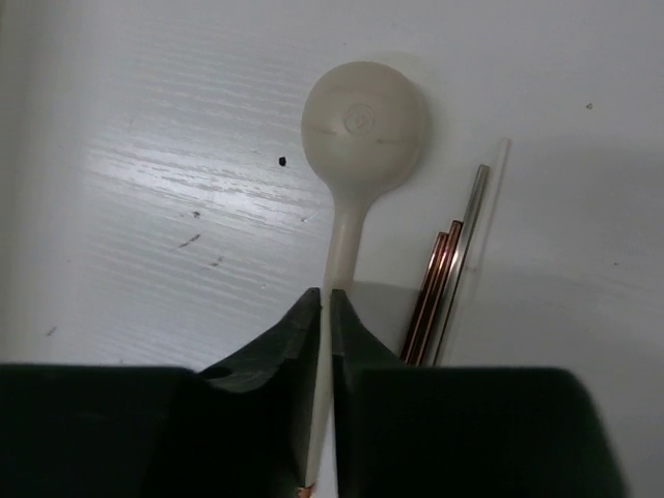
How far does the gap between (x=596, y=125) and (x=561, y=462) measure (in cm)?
15.5

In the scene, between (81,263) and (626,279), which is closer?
(626,279)

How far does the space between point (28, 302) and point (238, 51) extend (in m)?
0.146

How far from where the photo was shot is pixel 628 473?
6.27 inches

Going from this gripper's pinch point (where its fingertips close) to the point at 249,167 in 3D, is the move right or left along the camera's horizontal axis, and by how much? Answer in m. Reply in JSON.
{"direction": "left", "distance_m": 0.031}

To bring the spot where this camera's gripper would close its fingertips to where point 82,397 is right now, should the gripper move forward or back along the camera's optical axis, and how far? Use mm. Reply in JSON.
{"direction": "back", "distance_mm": 117}

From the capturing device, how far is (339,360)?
0.084 metres

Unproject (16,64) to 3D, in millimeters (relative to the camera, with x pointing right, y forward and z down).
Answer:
(-139, 172, -77)

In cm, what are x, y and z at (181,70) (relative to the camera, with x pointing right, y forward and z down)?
(-6.5, 16.4, -7.2)

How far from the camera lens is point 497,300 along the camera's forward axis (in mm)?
159

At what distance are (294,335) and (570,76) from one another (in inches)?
5.37

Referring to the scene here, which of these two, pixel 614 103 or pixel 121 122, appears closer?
pixel 614 103

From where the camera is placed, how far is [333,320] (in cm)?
11.0

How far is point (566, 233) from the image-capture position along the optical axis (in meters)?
0.153

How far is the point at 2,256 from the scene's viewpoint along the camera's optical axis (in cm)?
18.2

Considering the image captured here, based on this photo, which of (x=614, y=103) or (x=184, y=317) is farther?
(x=184, y=317)

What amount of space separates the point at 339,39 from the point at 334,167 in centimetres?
5.2

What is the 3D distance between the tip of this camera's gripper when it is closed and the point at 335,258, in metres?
0.021

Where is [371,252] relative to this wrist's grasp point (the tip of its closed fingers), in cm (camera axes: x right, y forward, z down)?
(1.8, 1.4, -1.6)

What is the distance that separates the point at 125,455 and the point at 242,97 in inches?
6.09

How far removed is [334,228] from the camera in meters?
0.163

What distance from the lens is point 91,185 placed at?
0.174m

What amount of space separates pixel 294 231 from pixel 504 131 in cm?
9.0

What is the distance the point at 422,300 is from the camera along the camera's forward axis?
16.1 centimetres

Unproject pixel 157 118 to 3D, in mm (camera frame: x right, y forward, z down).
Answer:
(-76, 167, -53)
